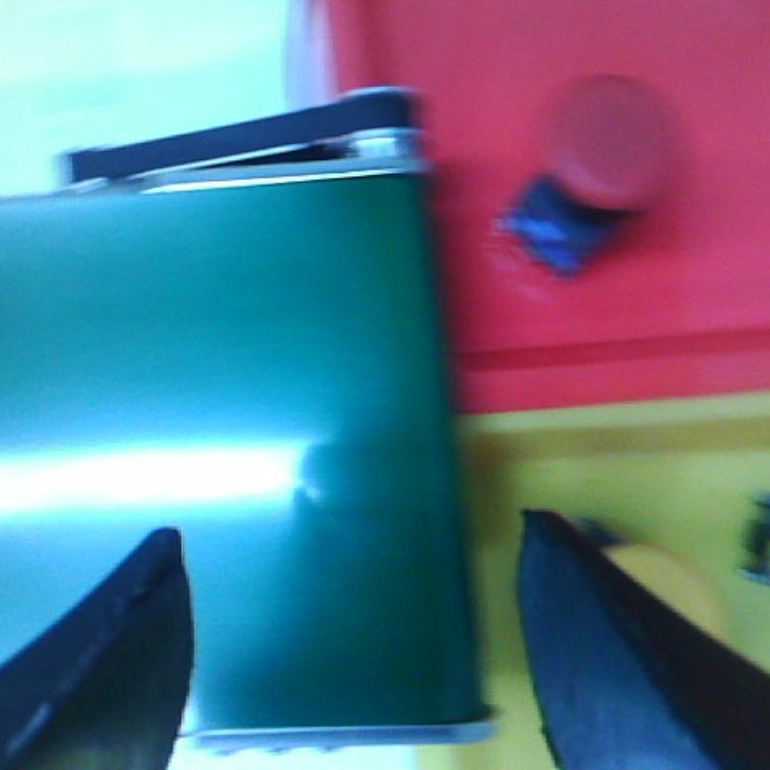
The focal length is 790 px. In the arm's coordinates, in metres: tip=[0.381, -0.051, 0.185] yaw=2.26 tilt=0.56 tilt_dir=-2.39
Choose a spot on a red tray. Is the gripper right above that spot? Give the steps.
Red tray: pixel (730, 289)
Where the gripper would land: (378, 559)
Error right in the image ~ 0.127 m
Error up in the image ~ 0.090 m
Image right, in the arm's axes = (cos(yaw), sin(yaw)) = (cos(2.26), sin(2.26)) = (-0.636, 0.772)
Image up, in the arm's axes = (-sin(yaw), cos(yaw)) = (-0.772, -0.636)
Move = error right * image right + error up * image up = 0.127 * (-0.636, 0.772) + 0.090 * (-0.772, -0.636) = (-0.150, 0.041) m
New position = tip + move = (0.381, -0.051) + (-0.150, 0.041) = (0.231, -0.010) m
Length of the move = sqrt((-0.150)**2 + 0.041**2) = 0.156 m
Lined up (within 0.02 m)? 0.156 >= 0.02, so no
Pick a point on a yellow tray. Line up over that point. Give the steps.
Yellow tray: pixel (666, 472)
Where the gripper would land: (378, 559)
Error right in the image ~ 0.100 m
Error up in the image ~ 0.026 m
Image right, in the arm's axes = (cos(yaw), sin(yaw)) = (cos(2.26), sin(2.26)) = (-0.636, 0.772)
Image up, in the arm's axes = (-sin(yaw), cos(yaw)) = (-0.772, -0.636)
Move = error right * image right + error up * image up = 0.100 * (-0.636, 0.772) + 0.026 * (-0.772, -0.636) = (-0.084, 0.061) m
New position = tip + move = (0.381, -0.051) + (-0.084, 0.061) = (0.297, 0.010) m
Length of the move = sqrt((-0.084)**2 + 0.061**2) = 0.104 m
Lined up before the move (within 0.02 m)? 0.104 >= 0.02, so no
